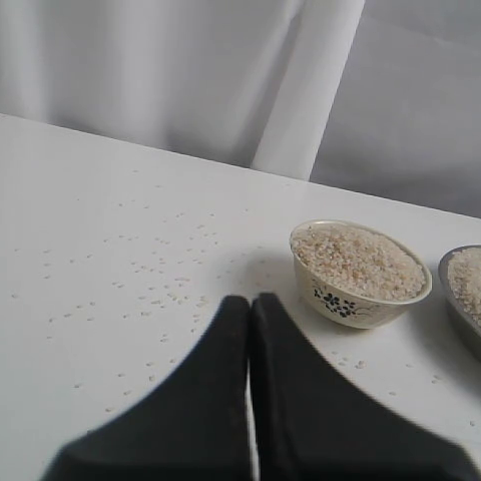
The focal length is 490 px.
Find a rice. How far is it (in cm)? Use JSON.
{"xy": [360, 261], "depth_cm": 44.5}
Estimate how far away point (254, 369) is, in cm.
10.2
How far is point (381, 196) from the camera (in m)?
0.755
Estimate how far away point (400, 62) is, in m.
0.642
